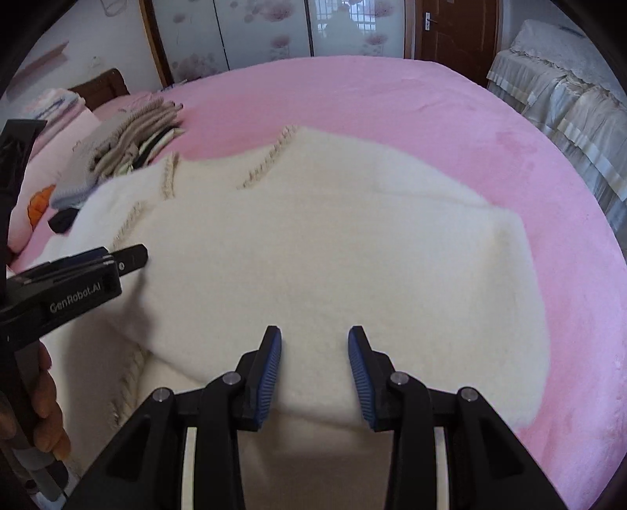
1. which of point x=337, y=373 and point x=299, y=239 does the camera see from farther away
Point x=299, y=239 is more distant.
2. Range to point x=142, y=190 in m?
Its depth is about 0.243 meters.
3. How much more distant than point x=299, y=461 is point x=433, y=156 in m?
0.138 meters behind.
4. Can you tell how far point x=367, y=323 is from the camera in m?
It's 0.132 meters away.
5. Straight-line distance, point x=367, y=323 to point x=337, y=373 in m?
Estimated: 0.033 meters.
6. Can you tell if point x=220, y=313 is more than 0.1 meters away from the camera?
yes
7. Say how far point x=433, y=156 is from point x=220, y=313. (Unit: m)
That's roughly 0.271 meters.
